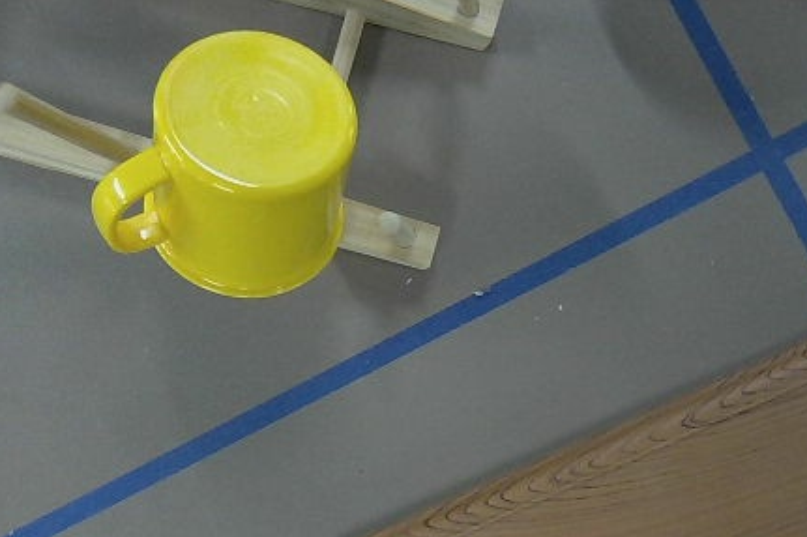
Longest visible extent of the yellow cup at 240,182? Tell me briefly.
It's 3.7 inches long.
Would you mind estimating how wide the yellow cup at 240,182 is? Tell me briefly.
Around 2.7 inches, I'd say.
